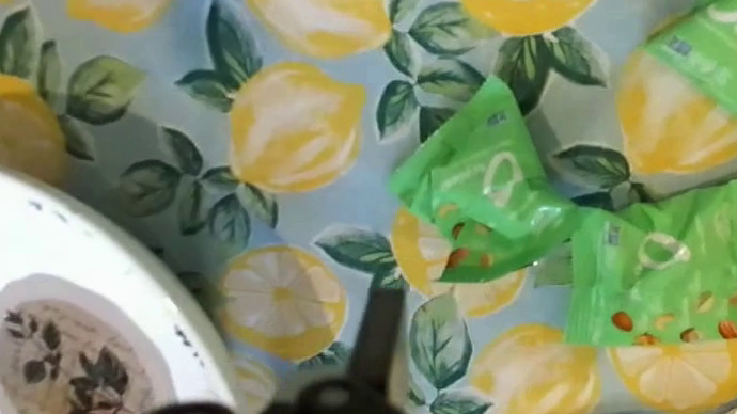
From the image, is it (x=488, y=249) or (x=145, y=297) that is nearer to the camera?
(x=488, y=249)

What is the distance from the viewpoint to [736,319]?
1.182ft

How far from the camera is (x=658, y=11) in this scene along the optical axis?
1.101ft

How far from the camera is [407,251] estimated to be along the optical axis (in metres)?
0.424

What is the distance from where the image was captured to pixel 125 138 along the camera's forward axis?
46.8 centimetres

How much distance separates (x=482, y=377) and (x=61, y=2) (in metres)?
0.307

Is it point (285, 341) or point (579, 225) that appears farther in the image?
point (285, 341)

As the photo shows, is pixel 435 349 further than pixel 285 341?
No

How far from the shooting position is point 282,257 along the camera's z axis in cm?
45.5

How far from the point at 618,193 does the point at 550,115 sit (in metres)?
0.051

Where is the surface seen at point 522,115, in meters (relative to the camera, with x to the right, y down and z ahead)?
(0.075, -0.045, 0.376)

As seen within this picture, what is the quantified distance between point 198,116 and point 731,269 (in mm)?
289

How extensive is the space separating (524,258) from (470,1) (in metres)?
0.124

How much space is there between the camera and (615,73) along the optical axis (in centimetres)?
35.2

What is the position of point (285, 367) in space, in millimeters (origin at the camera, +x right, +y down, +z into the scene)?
(-49, 97, 480)

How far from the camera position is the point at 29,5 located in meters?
0.461

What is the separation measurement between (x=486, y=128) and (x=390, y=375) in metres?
0.249

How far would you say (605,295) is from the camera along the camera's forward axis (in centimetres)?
36.7

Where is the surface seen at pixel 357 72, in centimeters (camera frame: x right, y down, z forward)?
(-0.5, -6.8, 40.1)

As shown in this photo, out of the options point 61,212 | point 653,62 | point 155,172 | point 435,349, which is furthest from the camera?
point 155,172

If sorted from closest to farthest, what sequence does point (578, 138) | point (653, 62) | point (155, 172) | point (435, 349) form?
point (653, 62), point (578, 138), point (435, 349), point (155, 172)

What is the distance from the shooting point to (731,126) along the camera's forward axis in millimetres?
340

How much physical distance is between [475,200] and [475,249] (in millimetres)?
31
